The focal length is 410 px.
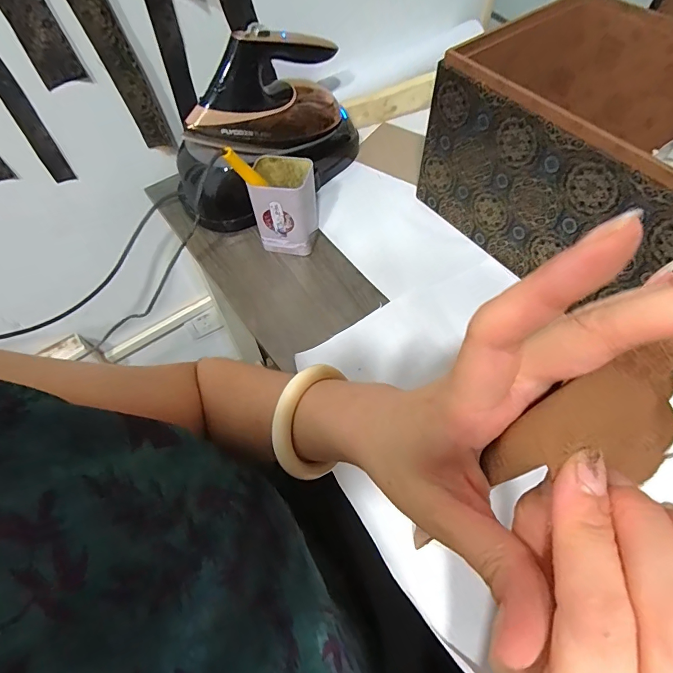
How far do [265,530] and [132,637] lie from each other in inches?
3.76

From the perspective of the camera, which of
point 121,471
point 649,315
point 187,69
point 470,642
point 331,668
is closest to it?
point 649,315

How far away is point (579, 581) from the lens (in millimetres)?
111

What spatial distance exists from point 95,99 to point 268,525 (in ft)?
1.770

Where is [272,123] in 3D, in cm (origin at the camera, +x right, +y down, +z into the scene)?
(-8.4, -28.0, 54.0)

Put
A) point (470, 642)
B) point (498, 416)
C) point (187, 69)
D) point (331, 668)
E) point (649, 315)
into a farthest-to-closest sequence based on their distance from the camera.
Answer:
point (187, 69)
point (470, 642)
point (331, 668)
point (498, 416)
point (649, 315)

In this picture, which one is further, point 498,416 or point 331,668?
point 331,668

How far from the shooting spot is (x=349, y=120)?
657 mm

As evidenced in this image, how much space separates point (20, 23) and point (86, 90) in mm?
88

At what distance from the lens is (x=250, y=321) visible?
52.8cm

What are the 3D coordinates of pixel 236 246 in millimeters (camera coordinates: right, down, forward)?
(-142, -127, 581)

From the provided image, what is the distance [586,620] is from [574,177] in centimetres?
42.5

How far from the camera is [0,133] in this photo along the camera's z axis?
1.582ft

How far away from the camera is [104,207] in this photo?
0.606m

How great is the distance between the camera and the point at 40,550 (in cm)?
16.1

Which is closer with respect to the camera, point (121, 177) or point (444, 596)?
point (444, 596)

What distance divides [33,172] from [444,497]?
63.1cm

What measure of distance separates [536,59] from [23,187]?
2.349 feet

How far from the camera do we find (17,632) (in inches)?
5.61

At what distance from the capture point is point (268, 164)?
518 mm

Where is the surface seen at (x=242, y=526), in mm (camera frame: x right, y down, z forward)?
(-56, 113, 245)

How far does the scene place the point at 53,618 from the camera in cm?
15.3

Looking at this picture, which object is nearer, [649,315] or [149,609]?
[649,315]
